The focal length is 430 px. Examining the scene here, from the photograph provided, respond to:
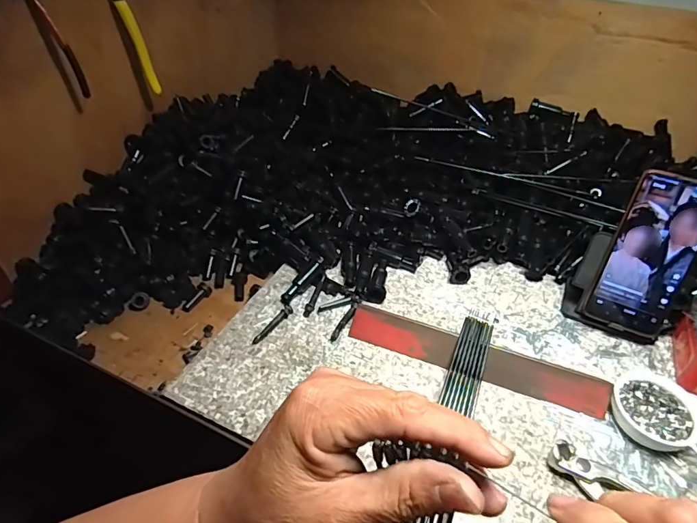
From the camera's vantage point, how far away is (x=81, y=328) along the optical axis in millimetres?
519

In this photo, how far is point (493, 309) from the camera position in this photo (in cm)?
51.0

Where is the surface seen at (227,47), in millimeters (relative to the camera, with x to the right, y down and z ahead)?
(-189, -337, 698)

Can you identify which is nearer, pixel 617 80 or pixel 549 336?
pixel 549 336

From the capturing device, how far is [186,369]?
0.442m

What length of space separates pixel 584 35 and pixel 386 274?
439mm

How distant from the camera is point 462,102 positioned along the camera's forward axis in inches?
27.15

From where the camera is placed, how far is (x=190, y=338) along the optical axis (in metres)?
0.503

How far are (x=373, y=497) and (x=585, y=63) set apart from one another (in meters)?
0.668

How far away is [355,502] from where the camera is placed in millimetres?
161

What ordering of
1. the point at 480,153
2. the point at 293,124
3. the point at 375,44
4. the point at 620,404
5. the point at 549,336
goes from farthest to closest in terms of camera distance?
the point at 375,44 → the point at 293,124 → the point at 480,153 → the point at 549,336 → the point at 620,404

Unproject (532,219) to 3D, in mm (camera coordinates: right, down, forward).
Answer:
(238, -54, 546)

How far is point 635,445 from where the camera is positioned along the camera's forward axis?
1.250ft

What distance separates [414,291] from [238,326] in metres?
0.209

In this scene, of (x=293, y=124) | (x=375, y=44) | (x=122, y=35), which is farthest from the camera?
(x=375, y=44)

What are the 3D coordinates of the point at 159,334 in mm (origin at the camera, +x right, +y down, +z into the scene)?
(-214, 83, 508)

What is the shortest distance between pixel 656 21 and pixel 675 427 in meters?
0.513

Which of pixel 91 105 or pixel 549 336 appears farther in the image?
pixel 91 105

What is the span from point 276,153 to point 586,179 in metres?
0.431

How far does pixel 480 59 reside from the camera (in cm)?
68.3

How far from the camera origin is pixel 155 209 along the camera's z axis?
57.5cm

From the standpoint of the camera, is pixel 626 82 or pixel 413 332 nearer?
pixel 413 332

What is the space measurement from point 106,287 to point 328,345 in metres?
0.278
